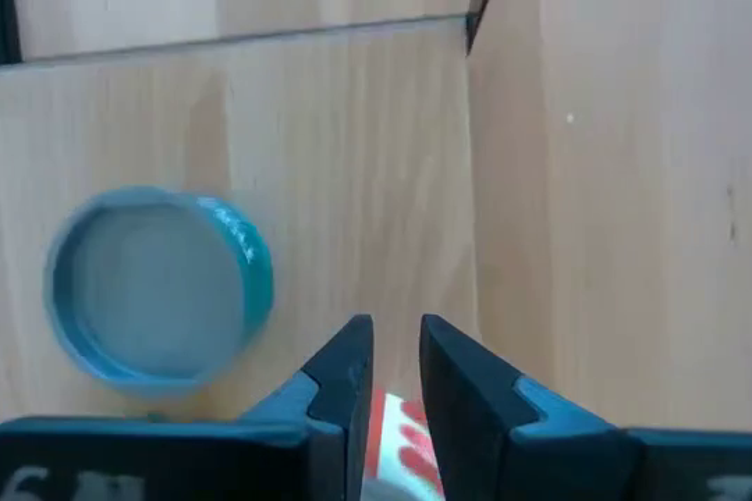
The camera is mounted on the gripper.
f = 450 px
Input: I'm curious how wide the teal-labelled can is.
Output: 8.1 centimeters
